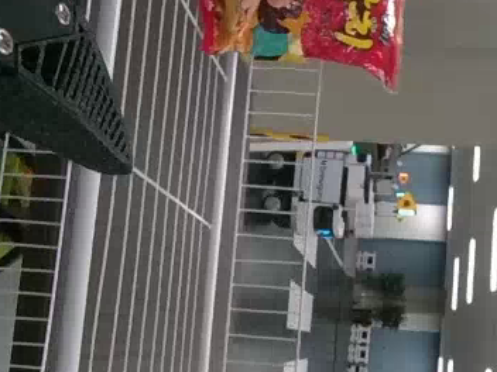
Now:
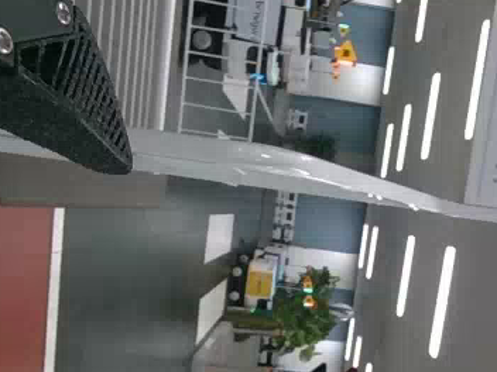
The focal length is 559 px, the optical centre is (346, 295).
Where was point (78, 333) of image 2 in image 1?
out of view
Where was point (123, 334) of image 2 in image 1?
out of view
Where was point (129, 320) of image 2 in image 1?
out of view
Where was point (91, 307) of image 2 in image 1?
out of view
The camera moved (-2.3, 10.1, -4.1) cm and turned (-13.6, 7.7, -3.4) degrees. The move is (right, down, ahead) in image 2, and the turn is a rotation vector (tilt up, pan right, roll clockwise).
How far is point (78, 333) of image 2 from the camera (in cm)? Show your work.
In image 1: out of view, so can't triangulate
Depth by eye: about 288.4 cm
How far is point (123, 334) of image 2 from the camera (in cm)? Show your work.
In image 1: out of view, so can't triangulate
Depth by eye: about 364.7 cm
